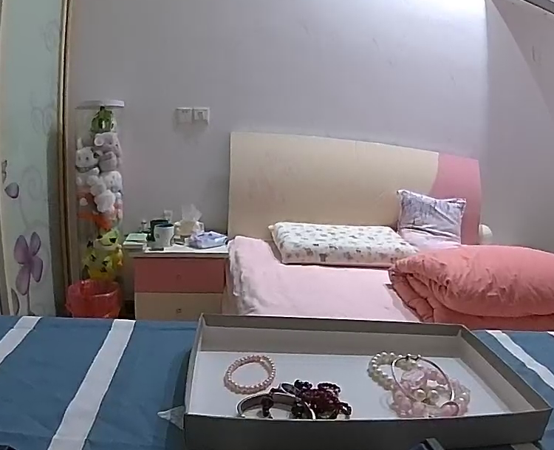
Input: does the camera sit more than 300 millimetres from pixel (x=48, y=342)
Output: Yes
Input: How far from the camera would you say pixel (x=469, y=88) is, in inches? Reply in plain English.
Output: Looking through the camera, pixel (x=469, y=88) is about 100.3 inches away.
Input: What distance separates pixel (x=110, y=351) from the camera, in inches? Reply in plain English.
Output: Along the camera's viewing axis, pixel (x=110, y=351) is 17.9 inches out.
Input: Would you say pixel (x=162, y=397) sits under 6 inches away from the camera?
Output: No
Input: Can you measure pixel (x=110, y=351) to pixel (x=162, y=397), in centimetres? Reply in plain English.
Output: The straight-line distance between pixel (x=110, y=351) and pixel (x=162, y=397) is 11.3 centimetres.
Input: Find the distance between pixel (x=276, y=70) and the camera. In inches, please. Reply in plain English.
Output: Measured from the camera, pixel (x=276, y=70) is 93.0 inches away.
